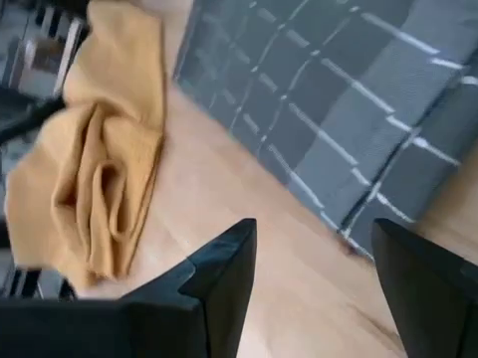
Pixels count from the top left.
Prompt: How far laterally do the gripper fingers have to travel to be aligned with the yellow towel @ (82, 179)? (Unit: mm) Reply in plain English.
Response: Looks like 227 mm left.

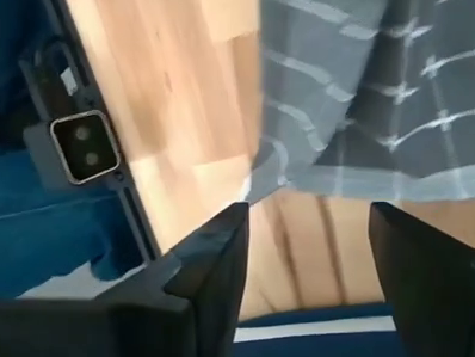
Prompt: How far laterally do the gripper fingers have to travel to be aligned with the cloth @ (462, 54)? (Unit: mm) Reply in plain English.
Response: Looks like 81 mm right.

